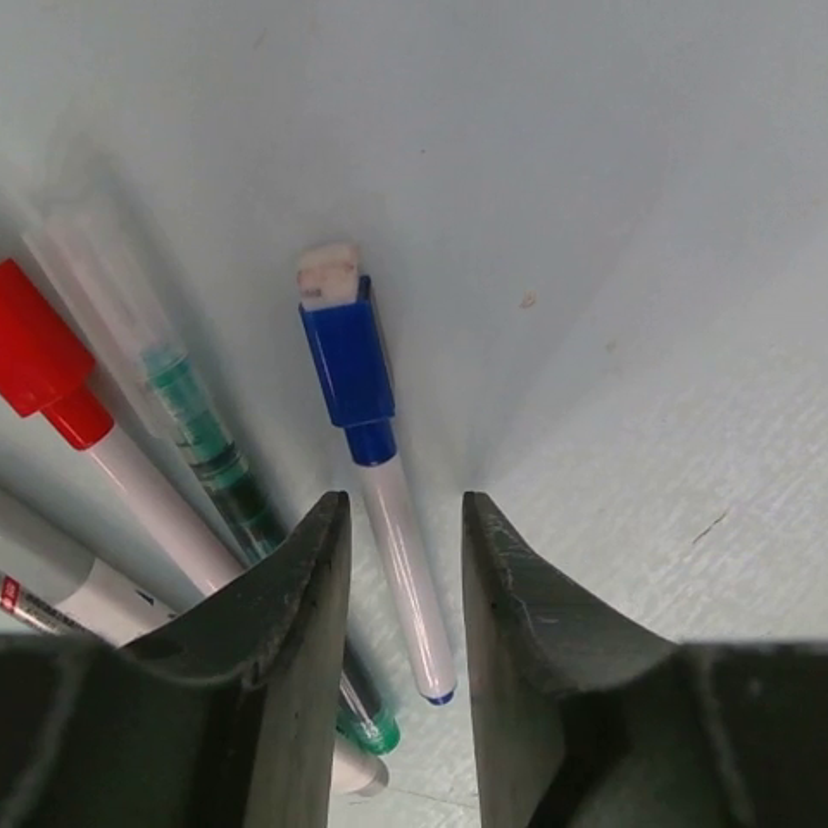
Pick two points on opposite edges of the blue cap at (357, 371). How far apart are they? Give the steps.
True span ≈ 1.2 cm
Opposite edges: (319, 380), (385, 366)
Span in the image = √((385 - 319)² + (380 - 366)²) = 67 px
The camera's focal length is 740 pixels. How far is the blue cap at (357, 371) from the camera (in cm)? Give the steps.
Depth = focal length · true span / span in the image = 740 · 1.2 / 67 = 13.3 cm
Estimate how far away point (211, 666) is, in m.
0.07
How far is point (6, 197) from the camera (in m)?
0.12
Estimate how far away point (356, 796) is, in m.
0.20
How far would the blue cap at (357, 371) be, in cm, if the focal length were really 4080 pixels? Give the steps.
Depth = focal length · true span / span in the image = 4080 · 1.2 / 67 = 73.1 cm
